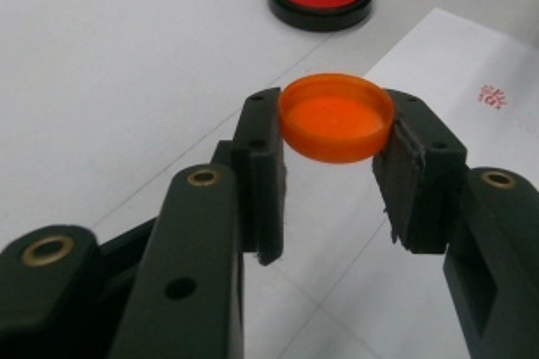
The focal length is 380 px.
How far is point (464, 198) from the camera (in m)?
0.069
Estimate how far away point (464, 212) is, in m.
0.069
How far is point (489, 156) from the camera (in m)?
0.184
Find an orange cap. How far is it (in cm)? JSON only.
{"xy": [336, 109], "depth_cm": 8.6}
